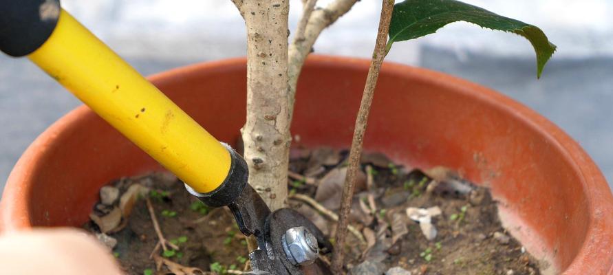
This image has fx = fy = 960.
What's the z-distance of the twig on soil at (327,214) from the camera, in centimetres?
49.1 centimeters
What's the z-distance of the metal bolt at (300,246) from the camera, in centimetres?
38.6 centimeters
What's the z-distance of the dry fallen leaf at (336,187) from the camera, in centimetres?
50.7 centimeters
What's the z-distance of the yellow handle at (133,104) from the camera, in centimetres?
34.3 centimeters
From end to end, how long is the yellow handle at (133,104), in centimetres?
8.0 centimeters
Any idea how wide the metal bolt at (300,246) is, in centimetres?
1.7 centimeters
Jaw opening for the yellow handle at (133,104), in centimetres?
2.0 centimeters
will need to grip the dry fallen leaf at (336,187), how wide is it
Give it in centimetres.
1.9 centimeters
